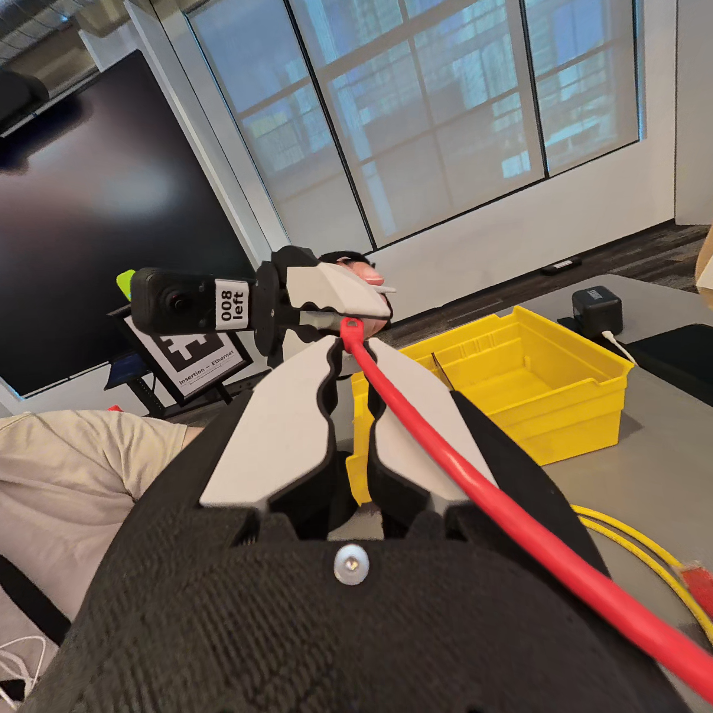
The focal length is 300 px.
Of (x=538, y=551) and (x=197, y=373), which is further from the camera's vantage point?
(x=197, y=373)

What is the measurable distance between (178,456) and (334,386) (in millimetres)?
50

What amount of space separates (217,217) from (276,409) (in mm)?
1493

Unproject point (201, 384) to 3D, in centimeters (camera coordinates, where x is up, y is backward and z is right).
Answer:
(-8.7, -91.3, -47.2)

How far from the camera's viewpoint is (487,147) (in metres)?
2.46

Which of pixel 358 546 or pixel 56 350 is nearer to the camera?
pixel 358 546

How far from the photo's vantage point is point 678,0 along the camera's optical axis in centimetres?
202.6

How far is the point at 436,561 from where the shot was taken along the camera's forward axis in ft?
0.17

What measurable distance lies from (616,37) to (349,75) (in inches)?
77.02

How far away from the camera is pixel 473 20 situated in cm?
217.1

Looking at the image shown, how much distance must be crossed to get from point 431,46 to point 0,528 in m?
3.28

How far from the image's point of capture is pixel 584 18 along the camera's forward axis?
2.15 metres

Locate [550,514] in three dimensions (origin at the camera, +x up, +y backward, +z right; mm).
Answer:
(-32, -61, 40)

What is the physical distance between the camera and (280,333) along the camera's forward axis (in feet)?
0.72

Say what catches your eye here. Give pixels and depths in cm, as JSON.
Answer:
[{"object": "yellow bin", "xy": [521, 386], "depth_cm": 44.7}]

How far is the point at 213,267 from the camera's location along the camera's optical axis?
139.0 cm

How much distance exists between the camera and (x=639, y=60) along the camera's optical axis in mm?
2195

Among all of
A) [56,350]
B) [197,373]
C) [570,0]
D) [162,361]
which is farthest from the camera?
[570,0]
